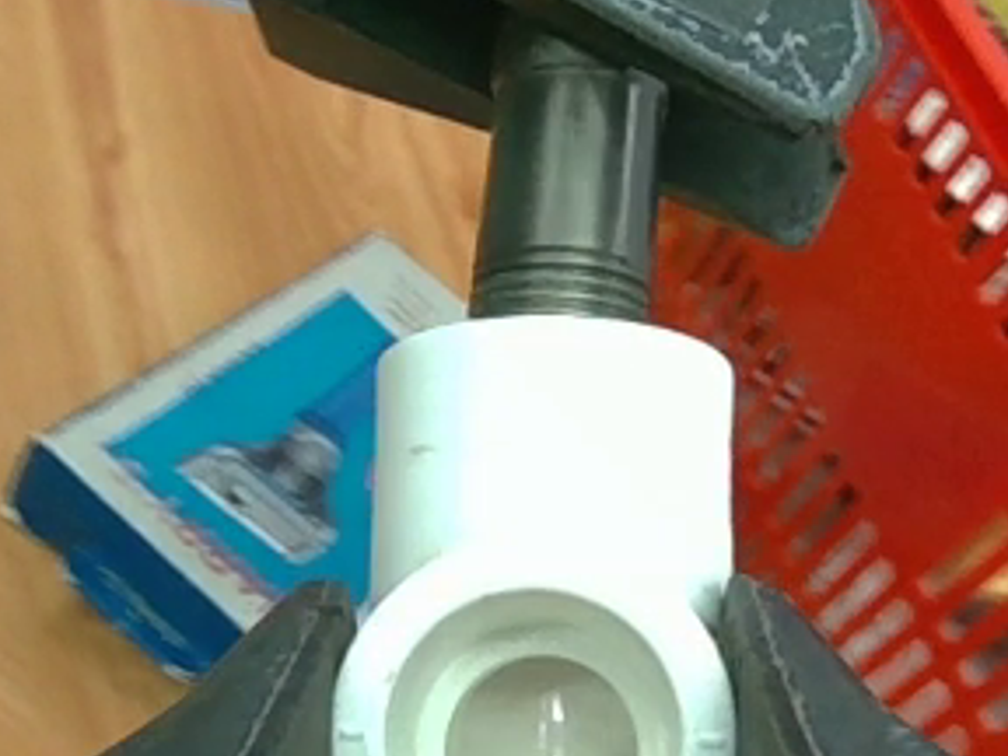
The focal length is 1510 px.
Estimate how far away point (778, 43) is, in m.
0.144
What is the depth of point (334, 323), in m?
0.532
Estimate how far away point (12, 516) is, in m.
0.451
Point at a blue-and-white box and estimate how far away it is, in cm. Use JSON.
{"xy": [190, 495], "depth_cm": 45.3}
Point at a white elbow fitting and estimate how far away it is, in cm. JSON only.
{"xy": [530, 715], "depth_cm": 14.0}
